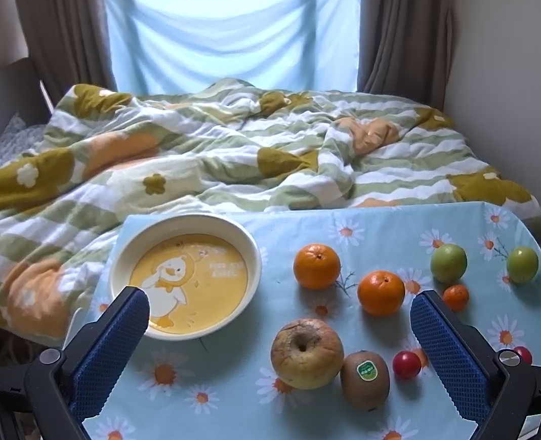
Hey, which is nearer the camera, the kiwi @ (366, 378) or the spot at pixel (136, 14)?
Answer: kiwi @ (366, 378)
Need to know the nearer one: the duck bowl @ (183, 277) or the apple @ (306, 353).
Answer: apple
Work out how far the spot at pixel (286, 49) is from the camera's viewpoint. Use mm. No need to be exact. Number only.
Answer: 1419
Quick one: depth of the spot at pixel (421, 137)? Use mm. No need to be exact. Number only.
Answer: 992
